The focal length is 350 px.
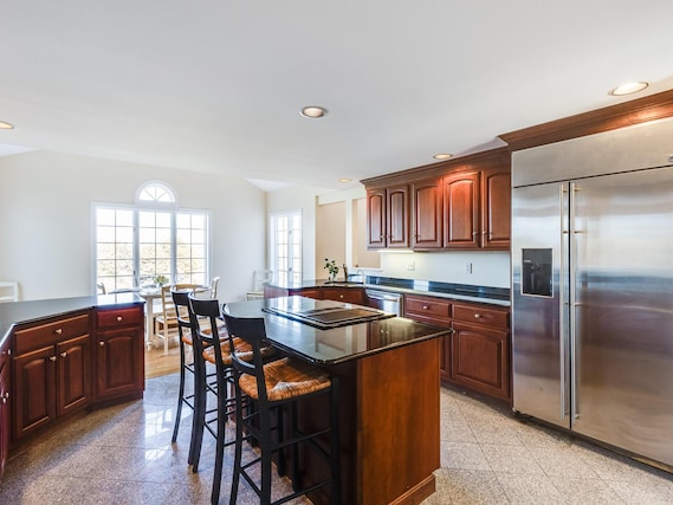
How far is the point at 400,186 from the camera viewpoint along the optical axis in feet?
13.9

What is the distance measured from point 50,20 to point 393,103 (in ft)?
5.64

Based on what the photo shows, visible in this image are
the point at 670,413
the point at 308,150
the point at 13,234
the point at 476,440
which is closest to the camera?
the point at 670,413

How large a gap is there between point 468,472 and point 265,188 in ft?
19.6

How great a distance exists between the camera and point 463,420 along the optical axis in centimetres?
281

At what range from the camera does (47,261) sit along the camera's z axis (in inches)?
201

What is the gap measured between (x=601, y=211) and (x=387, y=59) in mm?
1752

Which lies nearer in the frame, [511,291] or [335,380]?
[335,380]

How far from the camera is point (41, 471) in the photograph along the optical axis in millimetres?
2101

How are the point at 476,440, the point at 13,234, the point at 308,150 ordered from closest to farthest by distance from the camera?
the point at 476,440
the point at 308,150
the point at 13,234

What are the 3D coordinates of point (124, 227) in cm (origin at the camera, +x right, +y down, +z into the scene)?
(-344, -40, 570)

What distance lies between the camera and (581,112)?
234 centimetres

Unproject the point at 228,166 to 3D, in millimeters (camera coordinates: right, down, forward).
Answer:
(-1206, -968, 3939)

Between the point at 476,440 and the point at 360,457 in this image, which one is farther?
the point at 476,440

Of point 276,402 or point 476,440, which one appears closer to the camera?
point 276,402

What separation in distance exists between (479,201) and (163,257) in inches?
203

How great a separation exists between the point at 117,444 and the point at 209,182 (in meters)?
4.86

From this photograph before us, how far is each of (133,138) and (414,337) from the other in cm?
274

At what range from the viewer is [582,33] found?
1497mm

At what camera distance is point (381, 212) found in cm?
450

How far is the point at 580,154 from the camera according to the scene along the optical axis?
2430 mm

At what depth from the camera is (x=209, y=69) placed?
1.78 metres

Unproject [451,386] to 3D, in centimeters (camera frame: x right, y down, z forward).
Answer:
(113, 132, 348)
